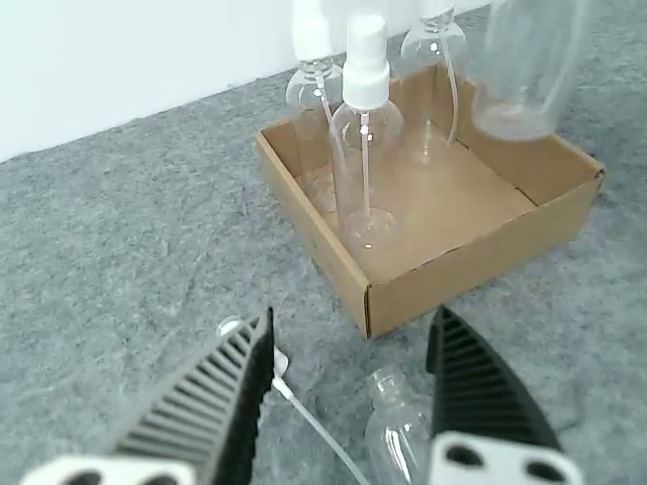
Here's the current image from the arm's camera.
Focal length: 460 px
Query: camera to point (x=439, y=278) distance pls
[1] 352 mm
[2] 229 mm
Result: [2] 229 mm
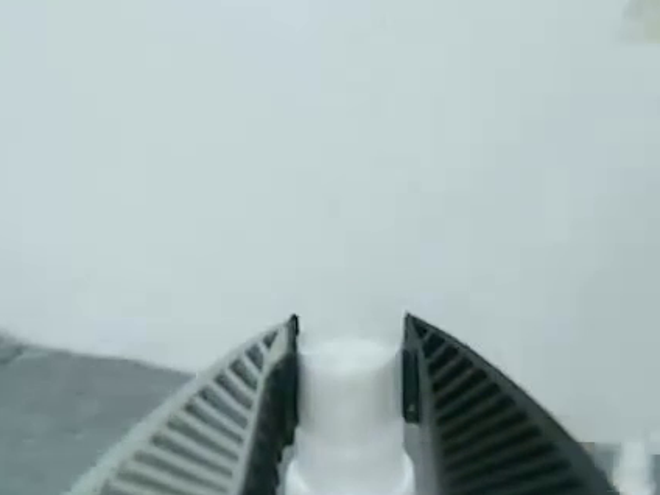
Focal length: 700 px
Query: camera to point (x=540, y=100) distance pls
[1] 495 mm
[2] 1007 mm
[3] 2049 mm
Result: [1] 495 mm
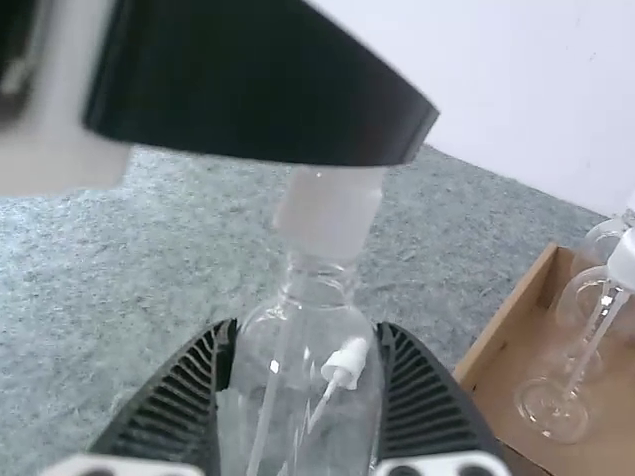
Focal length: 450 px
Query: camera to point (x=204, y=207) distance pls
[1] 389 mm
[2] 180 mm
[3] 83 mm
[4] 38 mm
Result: [1] 389 mm
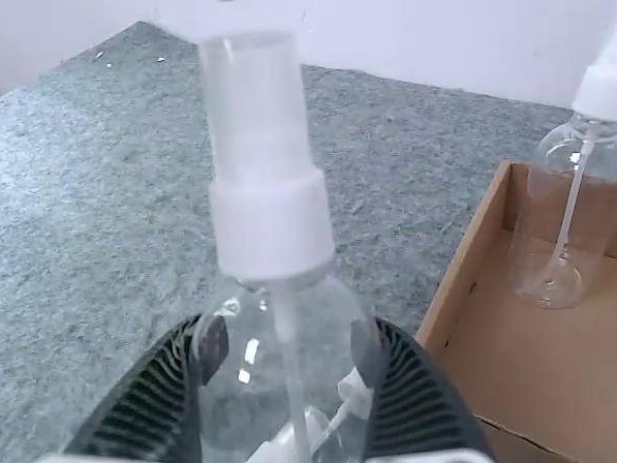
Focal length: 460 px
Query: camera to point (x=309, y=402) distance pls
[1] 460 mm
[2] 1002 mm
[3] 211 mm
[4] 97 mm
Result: [4] 97 mm
